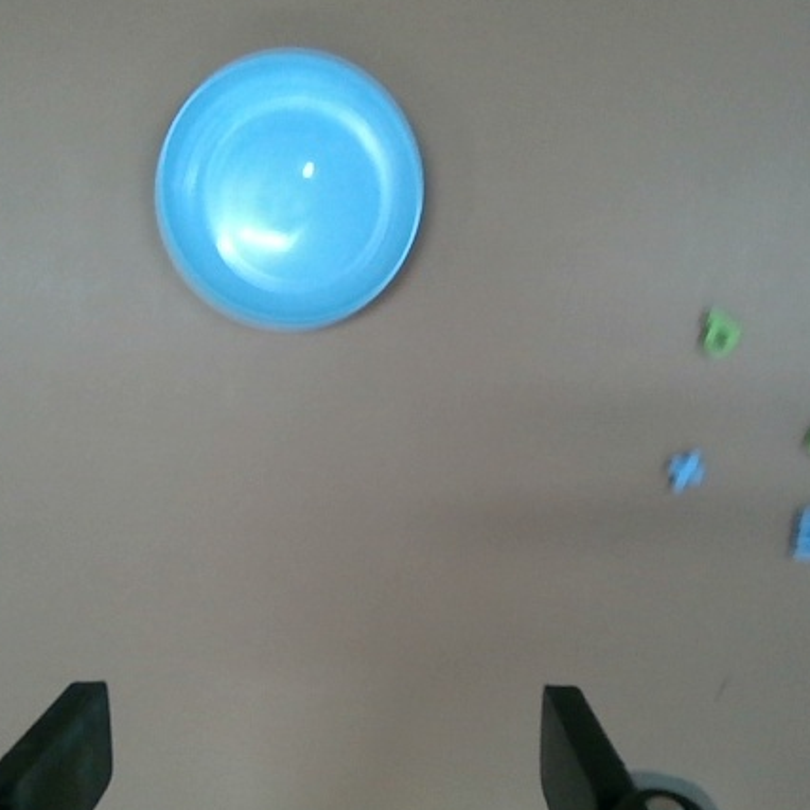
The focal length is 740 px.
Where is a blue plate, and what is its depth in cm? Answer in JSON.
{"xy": [292, 175], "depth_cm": 56.4}
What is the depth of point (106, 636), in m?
0.628
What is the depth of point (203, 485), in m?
0.607
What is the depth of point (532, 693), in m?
0.639
